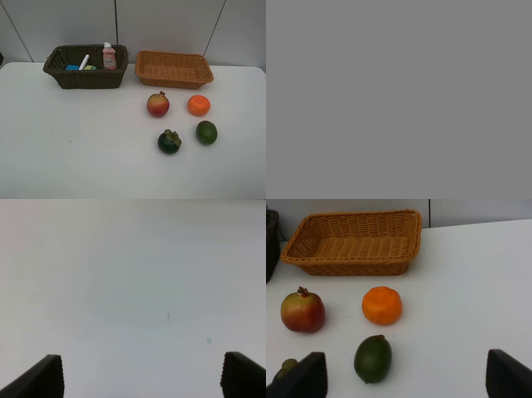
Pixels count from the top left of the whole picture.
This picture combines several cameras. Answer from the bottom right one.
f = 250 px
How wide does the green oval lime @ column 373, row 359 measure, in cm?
Approx. 5.7 cm.

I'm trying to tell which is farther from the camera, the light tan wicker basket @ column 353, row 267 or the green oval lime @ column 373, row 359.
The light tan wicker basket.

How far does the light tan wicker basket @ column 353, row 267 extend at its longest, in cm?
Approx. 30.2 cm.

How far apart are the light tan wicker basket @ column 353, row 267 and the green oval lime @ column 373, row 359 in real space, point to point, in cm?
Approx. 23.6 cm.

